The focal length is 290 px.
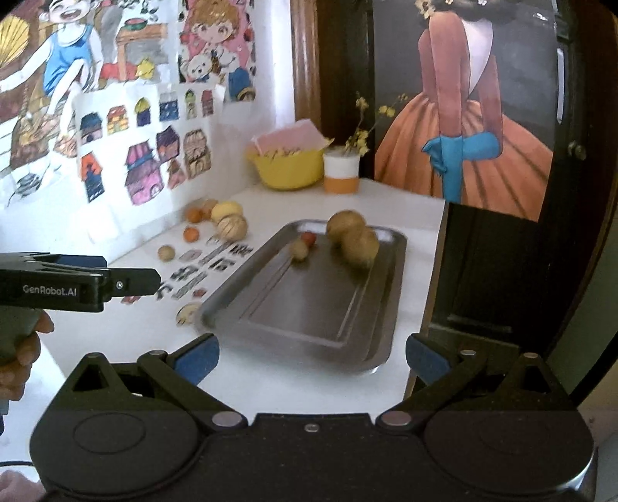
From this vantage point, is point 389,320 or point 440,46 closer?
point 389,320

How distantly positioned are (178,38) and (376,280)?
593mm

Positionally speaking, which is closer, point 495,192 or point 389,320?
point 389,320

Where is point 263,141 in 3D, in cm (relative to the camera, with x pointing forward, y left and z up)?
(63.9, 11.6, 29.9)

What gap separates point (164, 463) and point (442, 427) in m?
0.055

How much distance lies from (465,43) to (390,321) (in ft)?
2.824

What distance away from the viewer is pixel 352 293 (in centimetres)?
34.6

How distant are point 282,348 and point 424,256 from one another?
26.4 cm

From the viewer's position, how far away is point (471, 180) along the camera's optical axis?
2.598 ft

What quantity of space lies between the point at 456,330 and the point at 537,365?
47.00 inches

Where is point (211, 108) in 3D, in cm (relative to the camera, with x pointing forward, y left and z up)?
(54.8, 22.5, 35.2)

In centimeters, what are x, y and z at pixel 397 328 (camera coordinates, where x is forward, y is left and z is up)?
(29.5, -9.1, -6.6)

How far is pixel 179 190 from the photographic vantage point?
20.66 inches

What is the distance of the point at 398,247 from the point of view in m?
0.414

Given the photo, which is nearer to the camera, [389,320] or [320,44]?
[389,320]

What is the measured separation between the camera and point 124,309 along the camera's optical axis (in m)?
0.327

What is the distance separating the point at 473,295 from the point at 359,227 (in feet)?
2.782

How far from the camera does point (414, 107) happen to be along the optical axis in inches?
30.04

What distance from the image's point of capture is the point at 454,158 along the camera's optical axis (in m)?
0.784

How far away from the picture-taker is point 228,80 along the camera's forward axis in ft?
1.846

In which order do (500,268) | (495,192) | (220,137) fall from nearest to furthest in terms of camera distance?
1. (220,137)
2. (495,192)
3. (500,268)

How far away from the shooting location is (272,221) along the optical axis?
1.777 ft

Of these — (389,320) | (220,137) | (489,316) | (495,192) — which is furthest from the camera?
(489,316)
